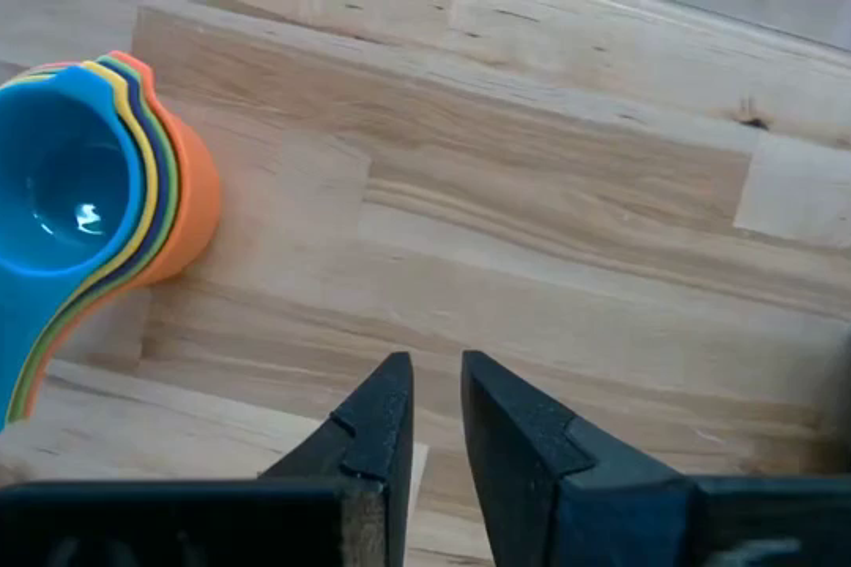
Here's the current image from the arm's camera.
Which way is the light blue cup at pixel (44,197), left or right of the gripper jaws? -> left
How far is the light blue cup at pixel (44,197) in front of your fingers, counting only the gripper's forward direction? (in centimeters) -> 10.5
